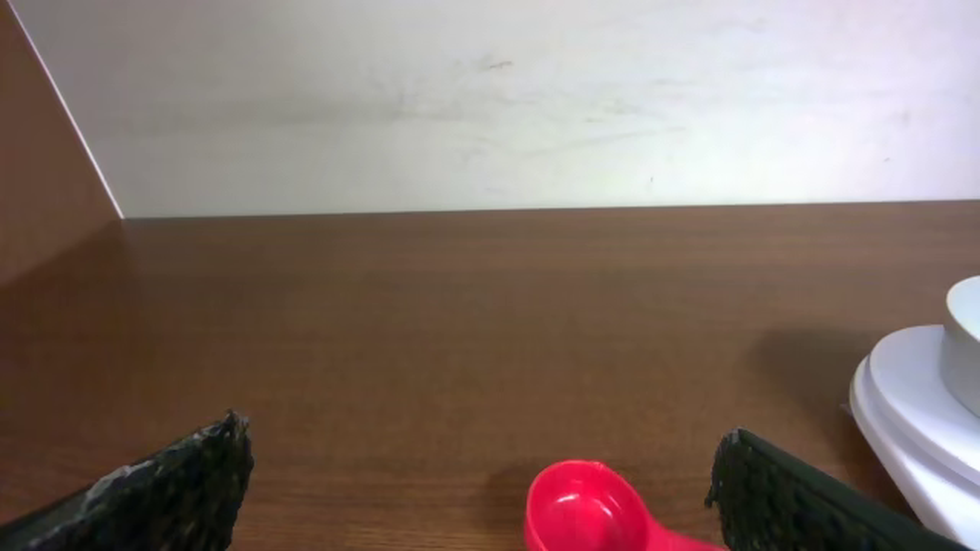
Q1. In gripper-forward terms, how far away is the white scale located at 921,427 from the tips?
A1. 123 millimetres

Q2. What is the lateral distance, with direction, from the gripper tips to the white scale located at 921,427?
A2. right: 223 millimetres

